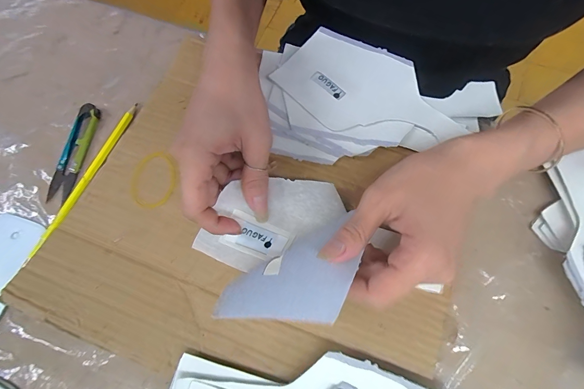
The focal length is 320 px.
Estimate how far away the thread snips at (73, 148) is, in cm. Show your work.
Edge pixels: (87, 103), (49, 202)
Real size across the line of sight ≈ 9.7 cm
Apparent size = √((87 - 49)² + (202 - 103)²) = 106 px
Distance from the camera = focal length × real size / apparent size = 320 × 9.7 / 106 = 29.3 cm
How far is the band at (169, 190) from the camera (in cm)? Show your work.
Edge pixels: (153, 152), (153, 208)
Real size across the line of sight ≈ 4.9 cm
Apparent size = 208 - 152 = 56 px
Distance from the camera = focal length × real size / apparent size = 320 × 4.9 / 56 = 28.0 cm
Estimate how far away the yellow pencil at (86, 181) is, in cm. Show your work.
Edge pixels: (137, 104), (31, 258)
Real size across the line of sight ≈ 16.5 cm
Apparent size = √((137 - 31)² + (258 - 104)²) = 187 px
Distance from the camera = focal length × real size / apparent size = 320 × 16.5 / 187 = 28.2 cm
